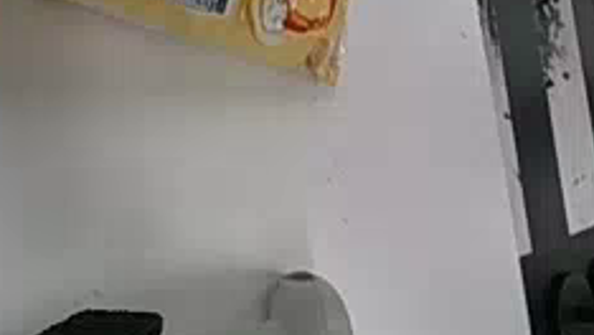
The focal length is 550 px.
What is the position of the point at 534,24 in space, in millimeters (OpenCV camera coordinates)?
(979, -593, 2152)

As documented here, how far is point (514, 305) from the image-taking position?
492 millimetres

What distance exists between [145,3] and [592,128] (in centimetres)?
258.4

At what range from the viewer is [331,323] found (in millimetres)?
262

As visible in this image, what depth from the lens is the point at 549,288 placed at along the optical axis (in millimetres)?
1999

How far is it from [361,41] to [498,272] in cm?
24.4

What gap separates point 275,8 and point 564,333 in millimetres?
2093

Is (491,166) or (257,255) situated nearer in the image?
(257,255)

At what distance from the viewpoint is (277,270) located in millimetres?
336

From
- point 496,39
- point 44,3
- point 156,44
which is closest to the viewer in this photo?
point 44,3

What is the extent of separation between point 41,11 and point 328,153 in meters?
0.185

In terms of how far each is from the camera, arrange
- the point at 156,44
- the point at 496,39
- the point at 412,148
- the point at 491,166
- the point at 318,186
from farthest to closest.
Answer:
the point at 496,39
the point at 491,166
the point at 412,148
the point at 318,186
the point at 156,44

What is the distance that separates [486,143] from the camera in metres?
0.493

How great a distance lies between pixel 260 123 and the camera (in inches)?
13.39

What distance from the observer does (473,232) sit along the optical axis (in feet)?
1.525

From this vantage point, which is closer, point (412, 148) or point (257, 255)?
point (257, 255)

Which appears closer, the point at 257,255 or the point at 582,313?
the point at 257,255

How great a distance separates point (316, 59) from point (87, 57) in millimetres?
126

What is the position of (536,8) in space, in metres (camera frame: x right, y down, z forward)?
(1.009, -0.669, 2.190)

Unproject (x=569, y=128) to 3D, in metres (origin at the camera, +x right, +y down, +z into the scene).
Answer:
(1.177, -0.169, 2.249)

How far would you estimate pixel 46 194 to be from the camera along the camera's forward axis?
26.3cm

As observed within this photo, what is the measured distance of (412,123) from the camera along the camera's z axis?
431mm

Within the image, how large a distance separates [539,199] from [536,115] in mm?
334
